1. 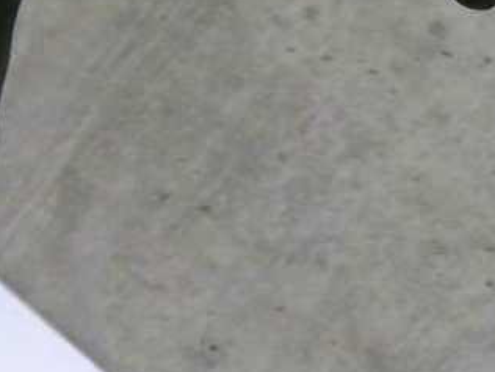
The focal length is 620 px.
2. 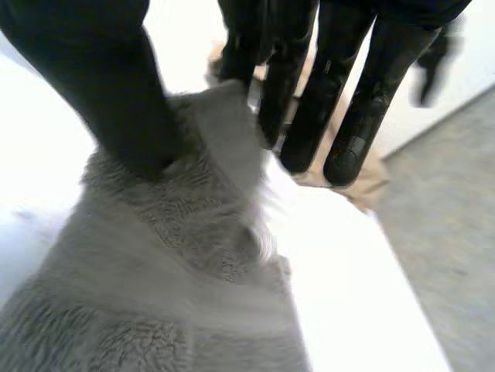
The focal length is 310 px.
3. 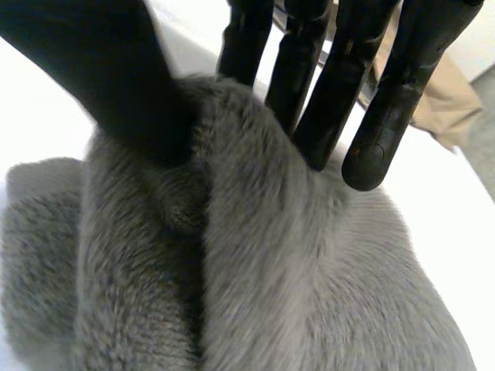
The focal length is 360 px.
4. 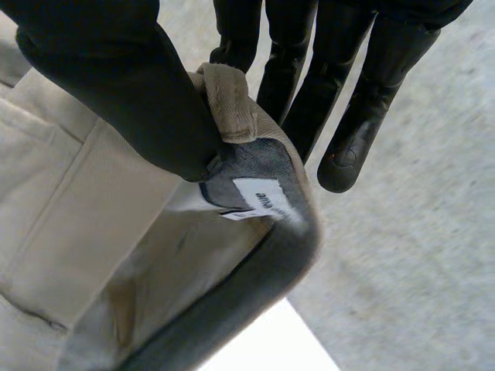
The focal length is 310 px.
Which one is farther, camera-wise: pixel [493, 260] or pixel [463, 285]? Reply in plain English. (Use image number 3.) Pixel [493, 260] is more distant.
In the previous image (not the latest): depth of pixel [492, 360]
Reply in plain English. The camera is 33.1 centimeters from pixel [492, 360].
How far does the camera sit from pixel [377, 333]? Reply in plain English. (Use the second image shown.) Roughly 43.0 centimeters.
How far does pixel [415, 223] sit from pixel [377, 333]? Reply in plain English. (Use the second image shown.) It comes to 34.8 centimeters.
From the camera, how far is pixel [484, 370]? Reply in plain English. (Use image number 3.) Somewhere near 31.3 centimeters.
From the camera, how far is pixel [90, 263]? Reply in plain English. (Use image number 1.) The depth is 55.5 centimeters.
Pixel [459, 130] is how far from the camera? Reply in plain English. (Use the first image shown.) Around 48.6 centimeters.
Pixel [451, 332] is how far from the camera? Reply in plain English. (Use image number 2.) Maybe 54.7 centimeters.
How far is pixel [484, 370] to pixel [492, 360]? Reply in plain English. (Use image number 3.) About 2.6 centimeters, straight-line.
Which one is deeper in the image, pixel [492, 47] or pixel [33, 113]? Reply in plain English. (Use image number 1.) Pixel [33, 113] is the farther one.
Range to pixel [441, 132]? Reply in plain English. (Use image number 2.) Maybe 74.3 centimeters.
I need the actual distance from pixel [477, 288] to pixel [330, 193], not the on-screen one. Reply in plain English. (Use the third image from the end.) About 31.1 centimeters, straight-line.
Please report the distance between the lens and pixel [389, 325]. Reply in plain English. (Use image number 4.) 61.4 centimeters, roughly.
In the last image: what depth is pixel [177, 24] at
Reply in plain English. Its depth is about 82.7 centimeters.
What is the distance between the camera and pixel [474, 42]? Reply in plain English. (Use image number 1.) 48.3 centimeters, roughly.
